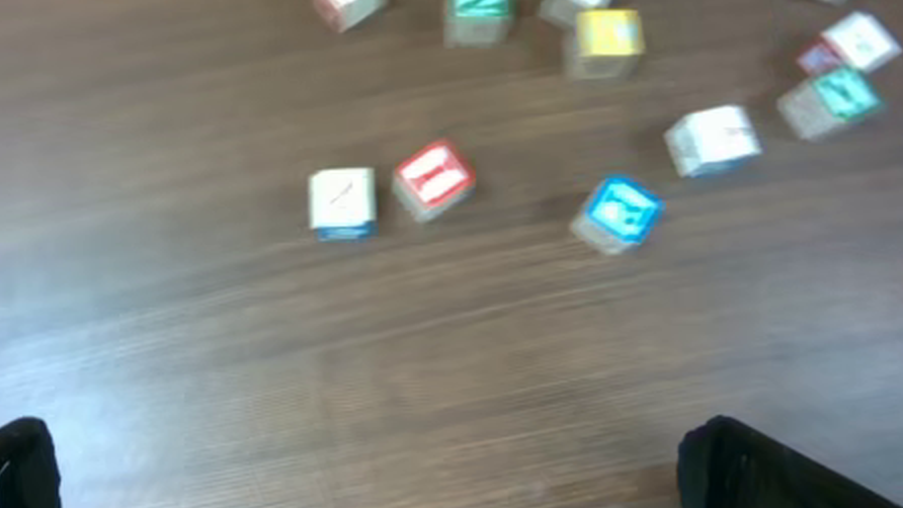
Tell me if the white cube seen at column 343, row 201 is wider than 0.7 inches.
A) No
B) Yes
B)
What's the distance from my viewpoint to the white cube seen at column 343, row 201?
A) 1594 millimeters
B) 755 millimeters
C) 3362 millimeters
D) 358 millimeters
D)
